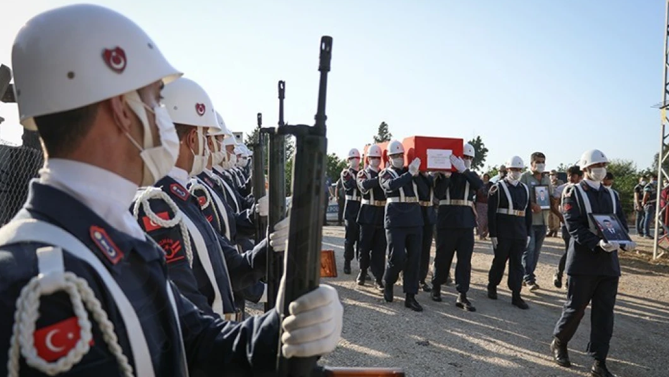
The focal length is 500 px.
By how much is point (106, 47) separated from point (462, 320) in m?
6.14

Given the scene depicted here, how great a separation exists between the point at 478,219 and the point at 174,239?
1321 cm

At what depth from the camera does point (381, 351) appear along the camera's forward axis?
5406 mm

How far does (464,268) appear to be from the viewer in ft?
24.0

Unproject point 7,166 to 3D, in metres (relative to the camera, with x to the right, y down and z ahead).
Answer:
(-2.48, -0.17, 3.76)

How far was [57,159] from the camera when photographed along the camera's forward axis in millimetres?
1278

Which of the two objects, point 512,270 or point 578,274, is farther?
point 512,270

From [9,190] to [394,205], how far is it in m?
4.98

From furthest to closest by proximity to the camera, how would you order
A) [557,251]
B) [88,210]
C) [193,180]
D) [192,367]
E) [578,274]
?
[557,251]
[578,274]
[193,180]
[192,367]
[88,210]

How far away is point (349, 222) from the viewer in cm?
984

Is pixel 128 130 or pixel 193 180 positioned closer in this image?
pixel 128 130

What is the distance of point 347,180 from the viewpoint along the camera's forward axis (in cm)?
1014

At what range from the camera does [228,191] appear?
6598 mm

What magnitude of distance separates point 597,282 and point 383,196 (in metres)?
4.04

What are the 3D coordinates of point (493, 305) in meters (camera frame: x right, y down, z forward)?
(2.40, 1.76, 7.48)

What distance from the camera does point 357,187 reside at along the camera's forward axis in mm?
9629

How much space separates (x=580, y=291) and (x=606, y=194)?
1.08 meters

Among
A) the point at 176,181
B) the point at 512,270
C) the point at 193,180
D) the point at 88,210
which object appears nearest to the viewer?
the point at 88,210

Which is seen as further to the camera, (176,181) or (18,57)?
(176,181)

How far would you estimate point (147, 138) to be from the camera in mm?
1416

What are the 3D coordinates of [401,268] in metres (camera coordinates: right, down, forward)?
(0.99, 1.19, 7.35)

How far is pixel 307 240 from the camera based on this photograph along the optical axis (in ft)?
4.81

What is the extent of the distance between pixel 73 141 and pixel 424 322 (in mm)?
5820
